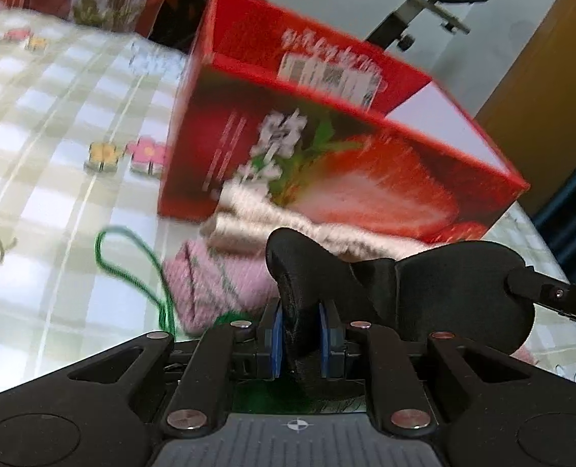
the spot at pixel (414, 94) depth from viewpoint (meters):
0.463
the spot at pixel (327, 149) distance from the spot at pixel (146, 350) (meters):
0.189
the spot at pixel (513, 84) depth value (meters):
0.680
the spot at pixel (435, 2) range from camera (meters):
0.855
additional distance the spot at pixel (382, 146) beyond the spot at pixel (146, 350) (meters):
0.162
